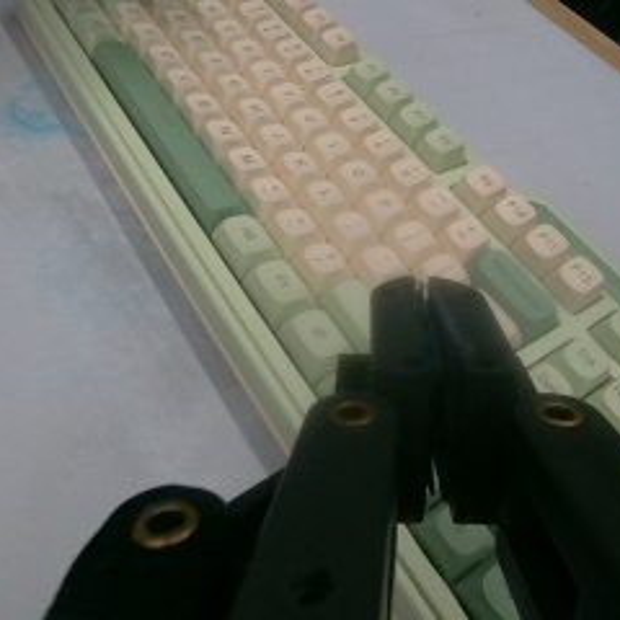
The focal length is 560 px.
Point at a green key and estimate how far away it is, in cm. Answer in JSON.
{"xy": [497, 275], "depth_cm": 20.9}
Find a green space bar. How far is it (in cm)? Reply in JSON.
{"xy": [200, 182], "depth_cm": 20.9}
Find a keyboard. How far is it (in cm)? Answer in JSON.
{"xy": [306, 184], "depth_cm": 22.1}
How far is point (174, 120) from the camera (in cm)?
22.7
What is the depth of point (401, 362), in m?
0.083
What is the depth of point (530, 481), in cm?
6.8
